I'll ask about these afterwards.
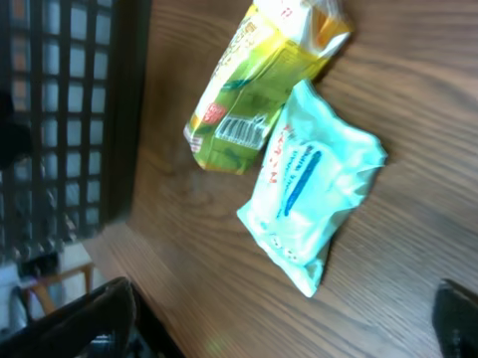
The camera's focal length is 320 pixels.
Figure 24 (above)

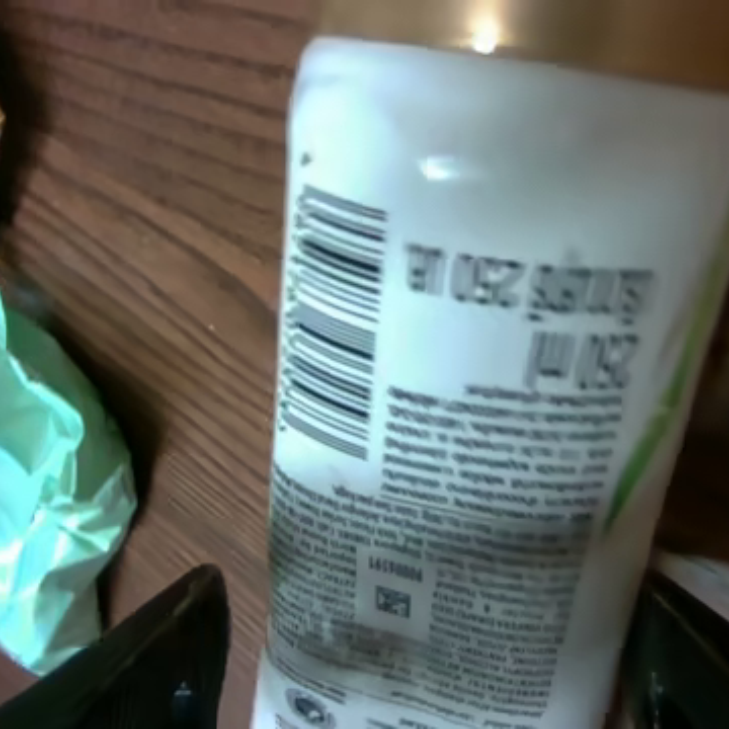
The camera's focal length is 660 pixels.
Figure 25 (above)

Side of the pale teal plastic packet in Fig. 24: right.
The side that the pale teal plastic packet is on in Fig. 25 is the left.
